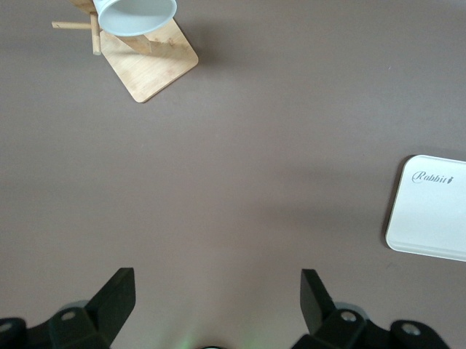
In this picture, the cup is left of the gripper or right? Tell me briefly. Left, I think.
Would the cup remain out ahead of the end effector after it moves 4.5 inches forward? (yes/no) Yes
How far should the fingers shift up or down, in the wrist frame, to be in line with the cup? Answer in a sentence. Jog 8.9 inches up.
